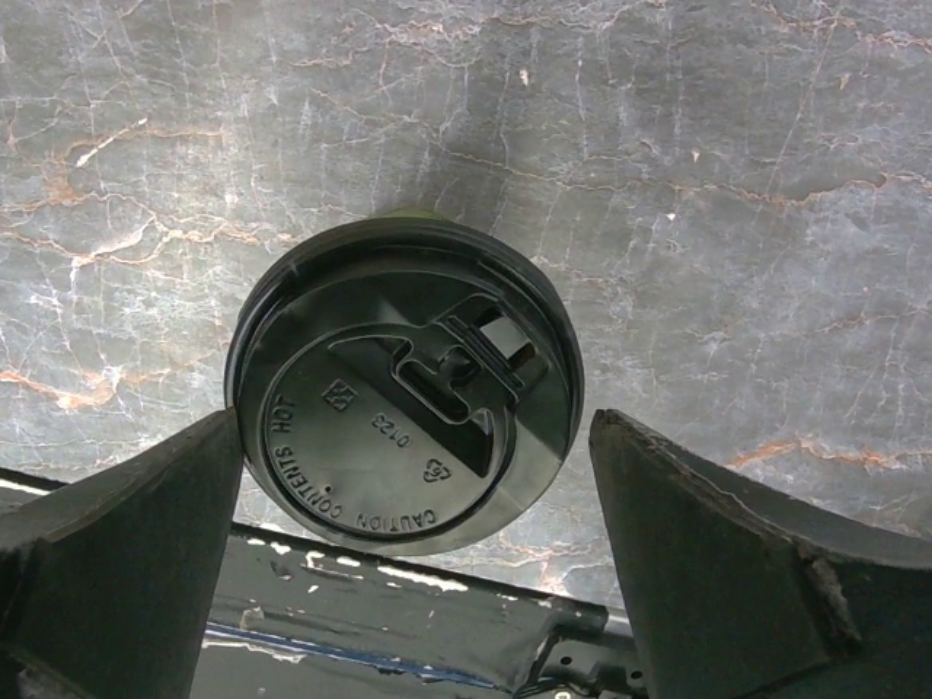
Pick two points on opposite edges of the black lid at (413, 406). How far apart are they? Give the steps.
True span ≈ 8.5 cm
Opposite edges: (353, 224), (460, 545)
Span in the image = √((460 − 353)² + (545 − 224)²) = 338 px
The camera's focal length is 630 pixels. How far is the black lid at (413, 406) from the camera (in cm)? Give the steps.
Distance from the camera = focal length × true span / span in the image = 630 × 8.5 / 338 = 15.8 cm
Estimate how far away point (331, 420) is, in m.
0.149
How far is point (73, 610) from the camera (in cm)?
7.7
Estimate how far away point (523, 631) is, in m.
0.330
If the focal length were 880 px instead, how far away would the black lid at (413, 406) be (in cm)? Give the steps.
Distance from the camera = focal length × true span / span in the image = 880 × 8.5 / 338 = 22.1 cm
